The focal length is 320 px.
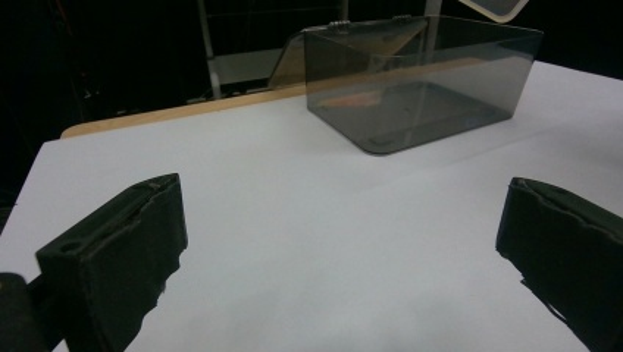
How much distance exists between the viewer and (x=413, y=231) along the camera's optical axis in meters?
0.24

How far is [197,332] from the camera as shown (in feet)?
0.57

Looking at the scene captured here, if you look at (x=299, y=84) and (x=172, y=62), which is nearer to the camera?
(x=299, y=84)

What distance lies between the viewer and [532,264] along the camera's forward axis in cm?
7.8

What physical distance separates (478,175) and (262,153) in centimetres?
21.2

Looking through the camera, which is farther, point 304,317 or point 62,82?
point 62,82

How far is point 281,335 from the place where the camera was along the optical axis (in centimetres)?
17.2

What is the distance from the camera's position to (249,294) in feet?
0.64

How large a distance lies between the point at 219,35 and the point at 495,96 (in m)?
1.65

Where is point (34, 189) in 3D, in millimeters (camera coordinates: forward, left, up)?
(290, 254, -12)

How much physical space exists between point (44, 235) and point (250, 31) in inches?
68.94

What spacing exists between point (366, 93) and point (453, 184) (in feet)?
0.38

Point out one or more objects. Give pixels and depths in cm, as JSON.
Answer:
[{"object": "tinted box", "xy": [419, 81], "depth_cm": 29.4}]

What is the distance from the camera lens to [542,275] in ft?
0.25

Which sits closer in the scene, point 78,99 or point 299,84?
point 299,84

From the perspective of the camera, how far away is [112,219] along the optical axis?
0.06 metres

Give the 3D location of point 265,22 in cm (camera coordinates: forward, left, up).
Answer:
(177.7, 25.9, 86.2)

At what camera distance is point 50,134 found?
3.758ft
